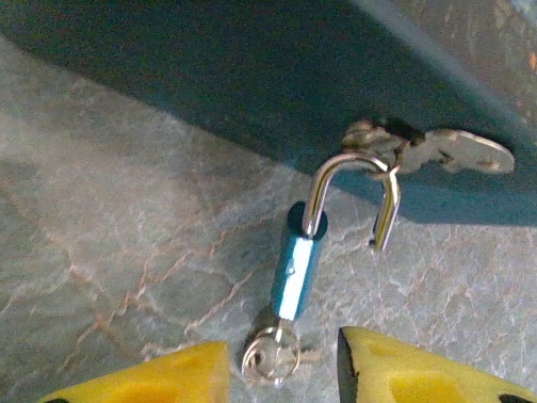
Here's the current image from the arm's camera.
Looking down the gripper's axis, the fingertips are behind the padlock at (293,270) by 2 cm.
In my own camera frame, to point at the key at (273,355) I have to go down.
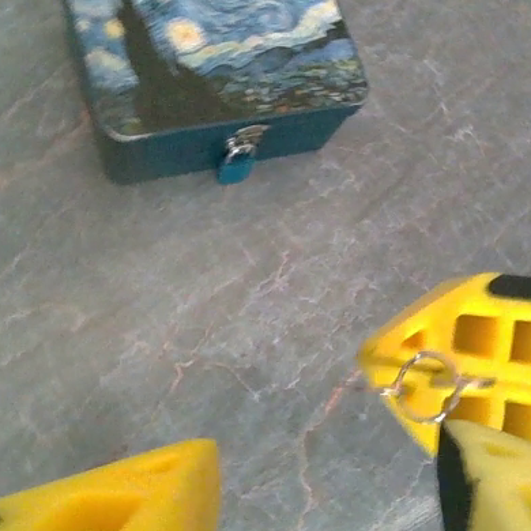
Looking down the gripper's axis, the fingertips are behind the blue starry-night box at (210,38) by 28 cm.
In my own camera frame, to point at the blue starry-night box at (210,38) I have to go up.
